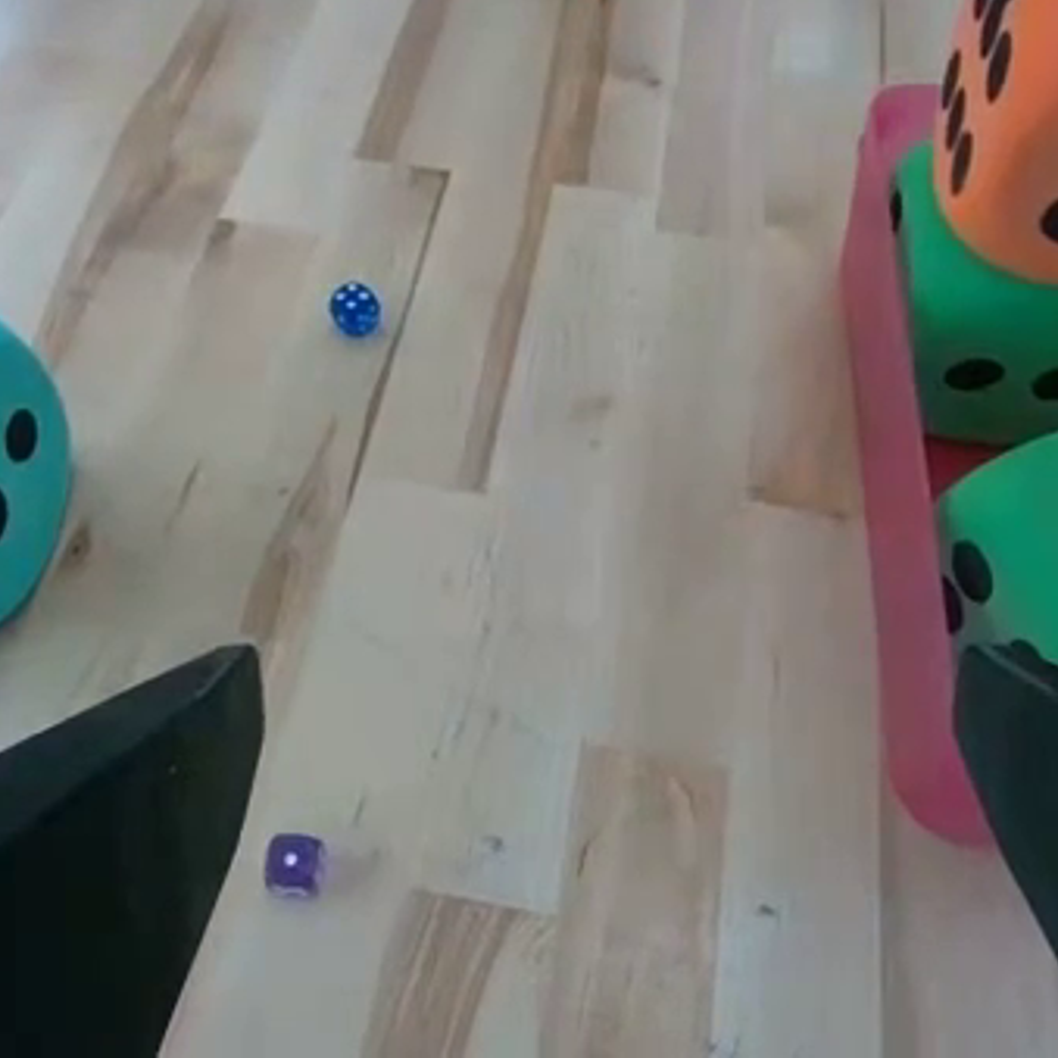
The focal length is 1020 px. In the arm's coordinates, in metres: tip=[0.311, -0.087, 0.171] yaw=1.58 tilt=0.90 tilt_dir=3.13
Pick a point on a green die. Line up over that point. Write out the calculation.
Green die: pixel (1028, 307)
Going straight down, the gripper lands at: (547, 945)
Offset right in the picture ≈ 0.139 m
Offset up in the picture ≈ 0.162 m
Picture right, in the arm's axes = (cos(yaw), sin(yaw)) = (cos(1.58), sin(1.58)) = (-0.009, 1.000)
Picture up, in the arm's axes = (-sin(yaw), cos(yaw)) = (-1.000, -0.009)
Move = offset right × picture right + offset up × picture up = 0.139 × (-0.009, 1.000) + 0.162 × (-1.000, -0.009) = (-0.163, 0.138) m
New position = tip + move = (0.311, -0.087) + (-0.163, 0.138) = (0.148, 0.051) m
Distance to move = √((-0.163)² + 0.138²) = 0.214 m
Lined up before moving (within 0.02 m)? 0.214 ≥ 0.02, so no
